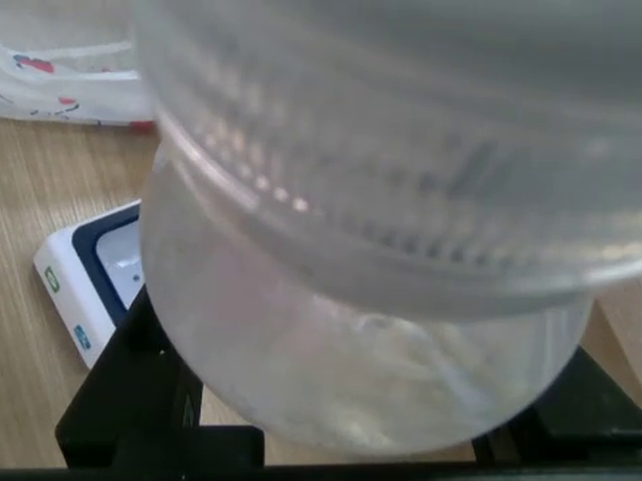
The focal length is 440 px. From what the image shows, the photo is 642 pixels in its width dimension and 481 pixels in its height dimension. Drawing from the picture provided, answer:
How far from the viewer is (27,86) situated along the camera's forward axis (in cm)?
28.9

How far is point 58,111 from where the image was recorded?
0.31 meters

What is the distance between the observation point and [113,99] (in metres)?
0.33

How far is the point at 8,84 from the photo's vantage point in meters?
0.28

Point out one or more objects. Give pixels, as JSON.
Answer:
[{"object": "bottle", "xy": [361, 267]}, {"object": "scanner", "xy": [100, 289]}]

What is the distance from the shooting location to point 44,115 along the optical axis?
12.12 inches
